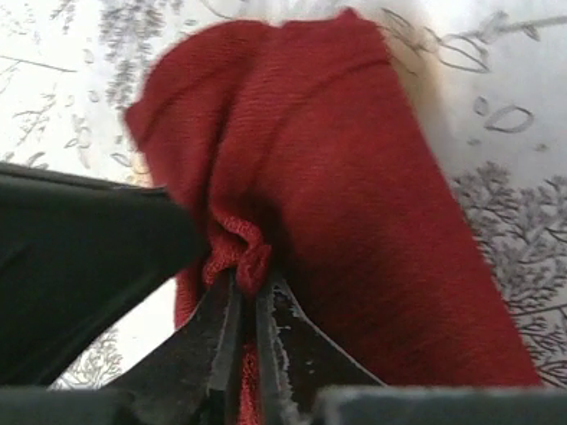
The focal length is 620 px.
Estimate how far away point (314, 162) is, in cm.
11.7
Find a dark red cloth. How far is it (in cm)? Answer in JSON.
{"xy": [271, 118], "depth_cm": 12.1}
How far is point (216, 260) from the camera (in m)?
0.130
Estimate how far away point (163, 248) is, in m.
0.125
